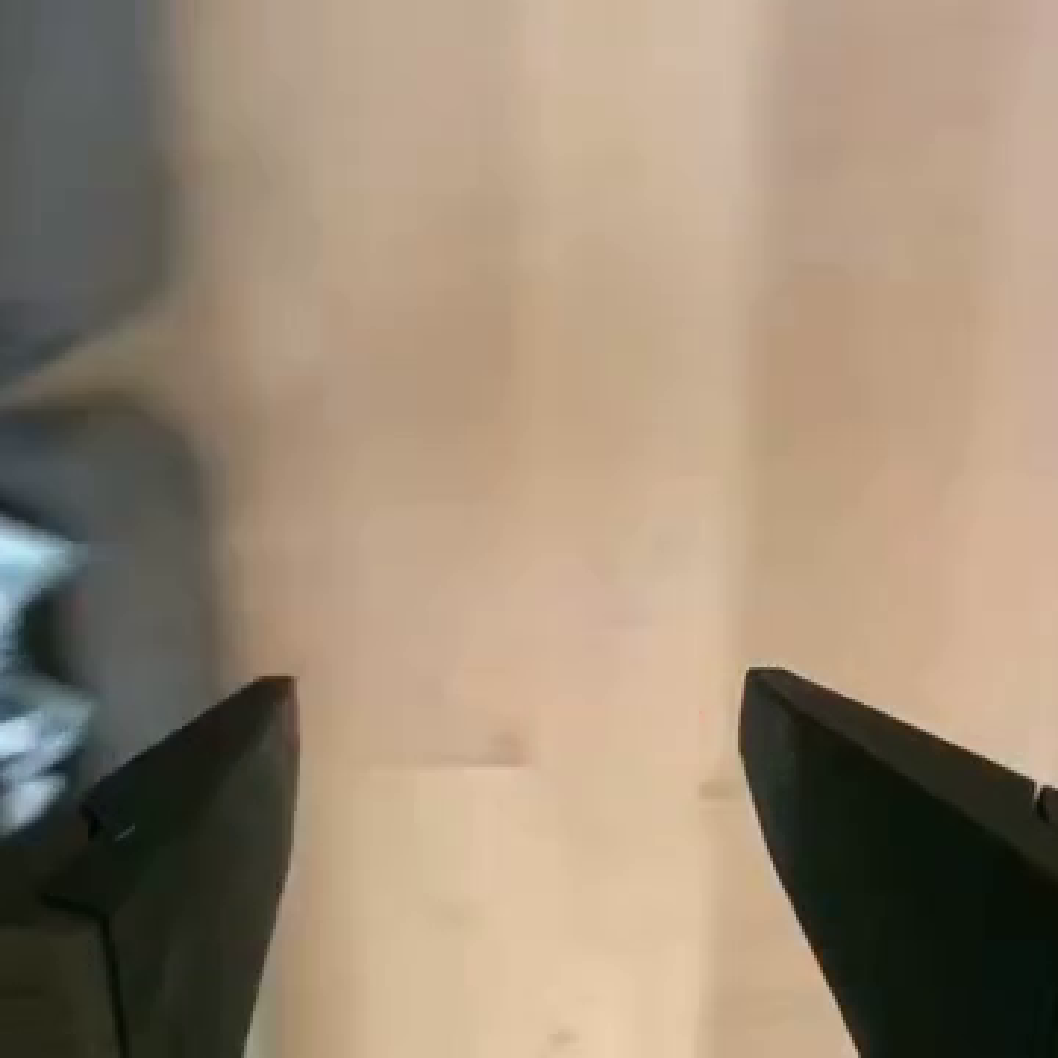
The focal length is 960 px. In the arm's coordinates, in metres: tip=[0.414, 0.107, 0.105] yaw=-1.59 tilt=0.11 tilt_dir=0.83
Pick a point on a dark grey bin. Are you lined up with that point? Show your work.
Dark grey bin: at (139, 589)
Where the gripper would land: (513, 497)
Error right in the picture: about -0.088 m
Error up in the picture: about -0.024 m
Picture right, in the arm's axes = (cos(yaw), sin(yaw)) = (cos(-1.59), sin(-1.59)) = (-0.019, -1.000)
Picture up, in the arm's axes = (-sin(yaw), cos(yaw)) = (1.000, -0.019)
Move = error right * picture right + error up * picture up = -0.088 * (-0.019, -1.000) + (-0.024) * (1.000, -0.019) = (-0.022, 0.088) m
Goal = tip + move = (0.414, 0.107) + (-0.022, 0.088) = (0.392, 0.195) m
Distance to move = sqrt((-0.022)^2 + 0.088^2) = 0.091 m
Lined up (within 0.02 m)? 0.091 >= 0.02, so no
